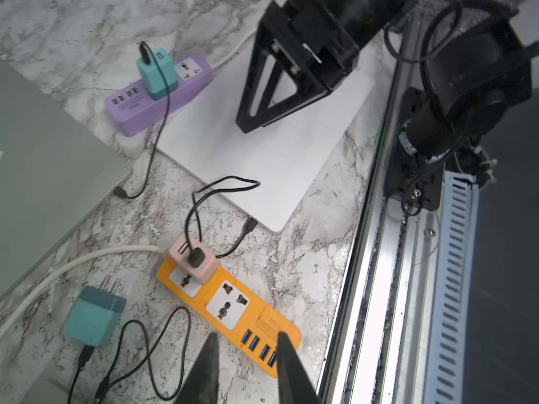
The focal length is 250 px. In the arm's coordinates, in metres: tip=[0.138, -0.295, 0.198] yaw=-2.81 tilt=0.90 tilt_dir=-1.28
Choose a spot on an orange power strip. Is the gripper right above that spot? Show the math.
Orange power strip: pixel (224, 305)
Spot straight below the gripper: (232, 333)
Offset right in the image ≈ -0.008 m
Offset up in the image ≈ 0.023 m
Image right, in the arm's axes = (cos(yaw), sin(yaw)) = (cos(-2.81), sin(-2.81)) = (-0.946, -0.326)
Image up, in the arm's axes = (-sin(yaw), cos(yaw)) = (0.326, -0.946)
Move = offset right × image right + offset up × image up = -0.008 × (-0.946, -0.326) + 0.023 × (0.326, -0.946) = (0.015, -0.019) m
Target = tip + move = (0.138, -0.295) + (0.015, -0.019) = (0.153, -0.314) m
Length of the move = √(0.015² + (-0.019)²) = 0.024 m
Lined up (within 0.02 m)? 0.024 ≥ 0.02, so no
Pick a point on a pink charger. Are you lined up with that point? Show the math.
Pink charger: pixel (206, 270)
Spot straight below the gripper: (232, 333)
Offset right in the image ≈ -0.025 m
Offset up in the image ≈ 0.048 m
Image right, in the arm's axes = (cos(yaw), sin(yaw)) = (cos(-2.81), sin(-2.81)) = (-0.946, -0.326)
Image up, in the arm's axes = (-sin(yaw), cos(yaw)) = (0.326, -0.946)
Move = offset right × image right + offset up × image up = -0.025 × (-0.946, -0.326) + 0.048 × (0.326, -0.946) = (0.039, -0.037) m
Target = tip + move = (0.138, -0.295) + (0.039, -0.037) = (0.177, -0.332) m
Length of the move = √(0.039² + (-0.037)²) = 0.054 m
Lined up (within 0.02 m)? 0.054 ≥ 0.02, so no
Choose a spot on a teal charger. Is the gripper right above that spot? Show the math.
Teal charger: pixel (157, 74)
Spot straight below the gripper: (232, 333)
Offset right in the image ≈ -0.101 m
Offset up in the image ≈ 0.280 m
Image right, in the arm's axes = (cos(yaw), sin(yaw)) = (cos(-2.81), sin(-2.81)) = (-0.946, -0.326)
Image up, in the arm's axes = (-sin(yaw), cos(yaw)) = (0.326, -0.946)
Move = offset right × image right + offset up × image up = -0.101 × (-0.946, -0.326) + 0.280 × (0.326, -0.946) = (0.187, -0.232) m
Target = tip + move = (0.138, -0.295) + (0.187, -0.232) = (0.325, -0.527) m
Length of the move = √(0.187² + (-0.232)²) = 0.298 m
Lined up (within 0.02 m)? 0.298 ≥ 0.02, so no
